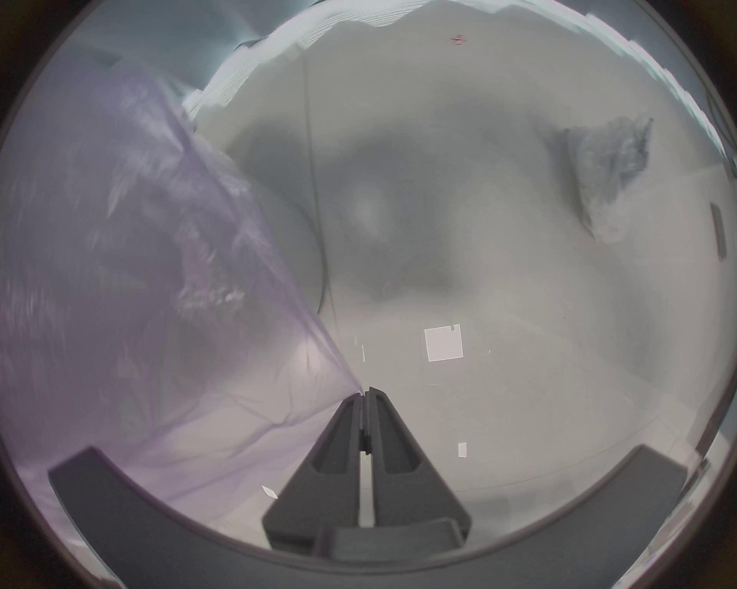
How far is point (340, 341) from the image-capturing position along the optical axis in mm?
197

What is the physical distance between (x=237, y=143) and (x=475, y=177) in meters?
0.33

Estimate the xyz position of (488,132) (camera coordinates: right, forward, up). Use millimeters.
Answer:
(116, 138, 157)

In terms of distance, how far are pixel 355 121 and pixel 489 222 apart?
0.577 ft

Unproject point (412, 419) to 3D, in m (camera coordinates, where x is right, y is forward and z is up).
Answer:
(0.047, 0.184, -0.129)

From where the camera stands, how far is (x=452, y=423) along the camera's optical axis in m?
0.17

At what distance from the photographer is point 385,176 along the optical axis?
171mm

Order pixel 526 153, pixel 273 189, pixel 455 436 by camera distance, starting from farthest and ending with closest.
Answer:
pixel 273 189
pixel 455 436
pixel 526 153

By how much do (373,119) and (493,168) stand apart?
0.430 ft

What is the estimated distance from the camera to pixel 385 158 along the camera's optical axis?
0.17 metres

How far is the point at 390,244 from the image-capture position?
0.576 ft

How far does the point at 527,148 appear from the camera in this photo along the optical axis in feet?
0.42

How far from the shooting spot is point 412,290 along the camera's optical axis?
17.3 centimetres

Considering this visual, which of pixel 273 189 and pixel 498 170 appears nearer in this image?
pixel 498 170

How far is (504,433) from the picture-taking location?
0.518 feet

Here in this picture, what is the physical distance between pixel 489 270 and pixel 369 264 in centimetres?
10.7

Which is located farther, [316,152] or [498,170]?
[316,152]

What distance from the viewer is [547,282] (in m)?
0.14

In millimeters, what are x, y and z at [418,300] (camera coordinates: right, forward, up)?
(45, 173, -5)

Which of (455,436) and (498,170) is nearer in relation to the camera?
(498,170)

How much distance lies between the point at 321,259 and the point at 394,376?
13.8cm

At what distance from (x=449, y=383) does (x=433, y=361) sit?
0.03 metres

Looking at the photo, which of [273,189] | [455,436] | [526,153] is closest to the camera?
[526,153]
